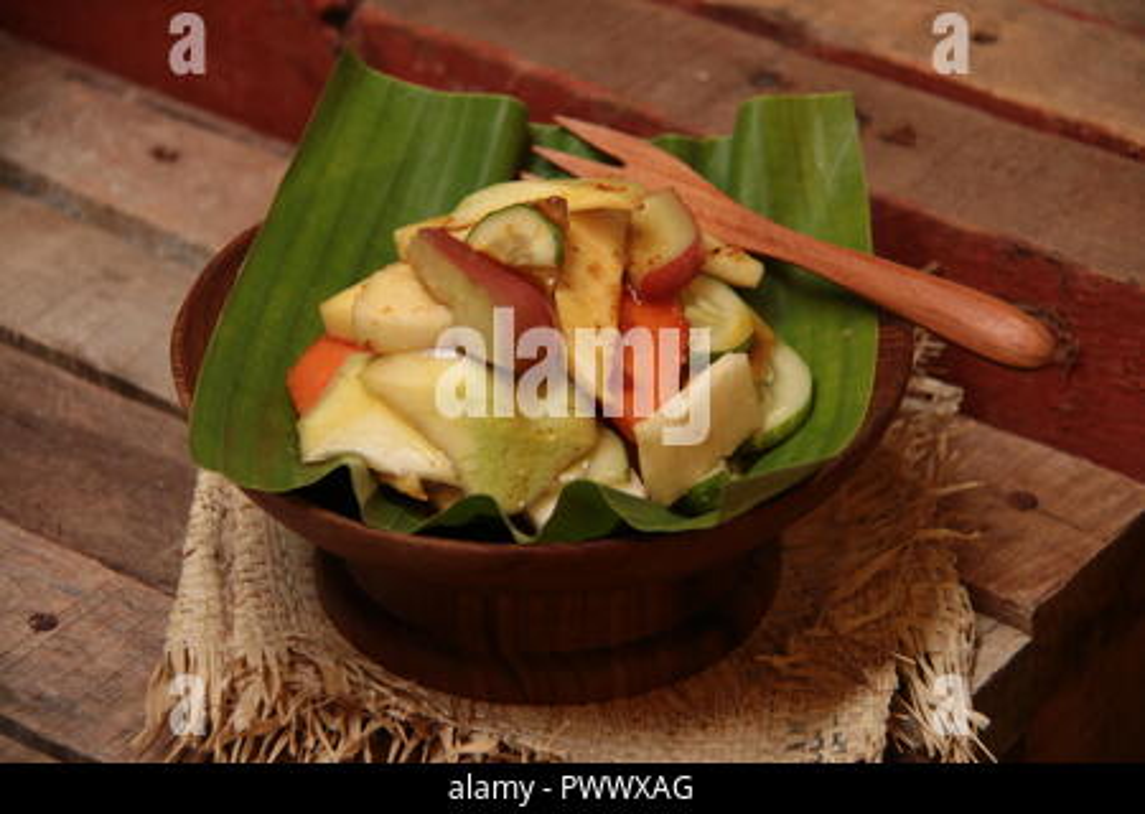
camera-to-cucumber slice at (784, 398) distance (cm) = 89.2
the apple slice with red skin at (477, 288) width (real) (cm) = 2.0
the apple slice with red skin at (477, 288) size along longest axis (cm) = 4.4
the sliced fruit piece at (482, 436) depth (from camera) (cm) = 84.6
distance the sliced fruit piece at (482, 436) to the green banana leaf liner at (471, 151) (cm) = 15.9
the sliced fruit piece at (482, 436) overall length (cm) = 5.8
